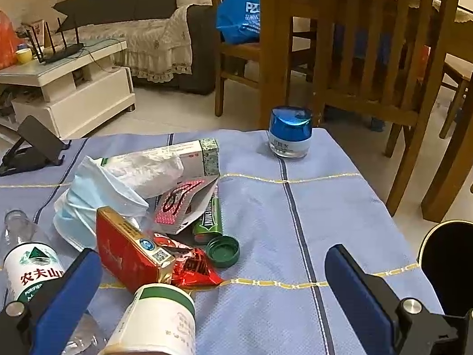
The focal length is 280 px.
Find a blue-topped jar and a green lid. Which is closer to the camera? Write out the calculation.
Blue-topped jar: at (290, 124), depth ≈ 37.3 cm
Green lid: at (222, 251), depth ≈ 26.0 cm
Comparison: 26.0 < 37.3
Answer: green lid
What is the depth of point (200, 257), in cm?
23.6
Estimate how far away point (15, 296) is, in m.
0.17
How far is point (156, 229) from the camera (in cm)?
27.4
